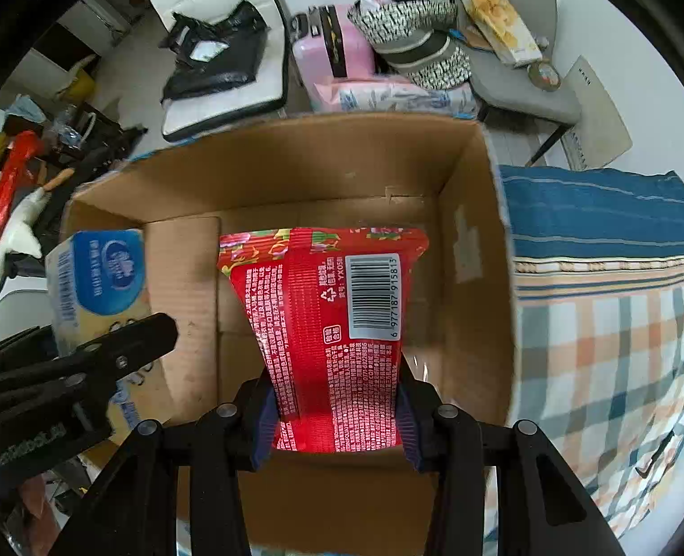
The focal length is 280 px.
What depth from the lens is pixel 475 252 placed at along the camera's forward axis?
0.469 feet

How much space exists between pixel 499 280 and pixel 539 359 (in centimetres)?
14.4

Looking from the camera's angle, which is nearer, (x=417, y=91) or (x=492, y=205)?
(x=492, y=205)

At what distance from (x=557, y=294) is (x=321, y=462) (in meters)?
0.264

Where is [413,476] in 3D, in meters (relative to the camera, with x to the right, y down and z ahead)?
(0.063, 0.172, 0.189)

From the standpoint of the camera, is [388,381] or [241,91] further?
[241,91]

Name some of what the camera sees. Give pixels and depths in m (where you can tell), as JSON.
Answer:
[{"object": "grey chair", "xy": [518, 86], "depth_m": 0.525}, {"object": "pink suitcase", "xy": [334, 50], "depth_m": 0.576}, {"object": "checked cloth", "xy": [607, 341]}, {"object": "black bag", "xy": [217, 72], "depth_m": 0.589}, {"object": "red tissue pack", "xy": [329, 332], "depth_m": 0.091}]

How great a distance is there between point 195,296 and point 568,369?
1.189ft

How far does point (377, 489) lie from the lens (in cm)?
17.8

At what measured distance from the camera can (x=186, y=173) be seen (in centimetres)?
15.9

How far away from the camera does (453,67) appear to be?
22.08 inches

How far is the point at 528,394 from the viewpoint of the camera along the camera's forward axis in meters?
0.189

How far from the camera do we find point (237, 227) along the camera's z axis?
0.236 meters

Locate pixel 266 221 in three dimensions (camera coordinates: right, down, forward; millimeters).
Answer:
(-65, -49, 232)

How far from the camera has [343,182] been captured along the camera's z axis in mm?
191

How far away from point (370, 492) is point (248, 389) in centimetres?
17.2

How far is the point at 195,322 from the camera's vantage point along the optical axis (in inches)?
9.17

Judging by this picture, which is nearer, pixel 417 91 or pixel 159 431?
pixel 159 431
